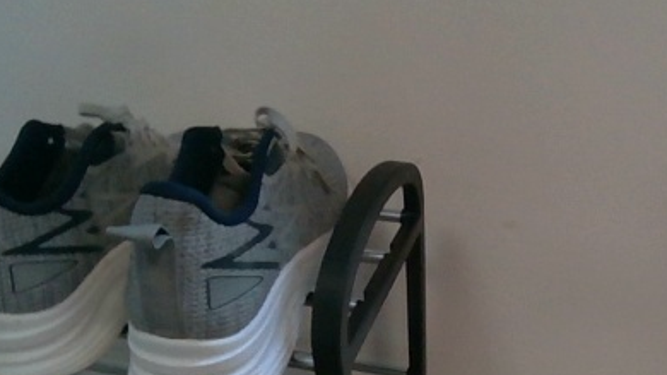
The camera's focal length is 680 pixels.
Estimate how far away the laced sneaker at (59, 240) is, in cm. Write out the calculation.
Actual size ≈ 13.6 cm
Edges: (30, 123), (91, 362)
Size in pixels = √((91 − 30)² + (362 − 123)²) = 247 px
Distance from the camera = focal length × actual size ÷ size in pixels = 680 × 13.6 ÷ 247 = 37.4 cm
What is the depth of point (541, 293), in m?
0.565
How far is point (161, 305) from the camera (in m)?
0.294
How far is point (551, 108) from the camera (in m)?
0.481
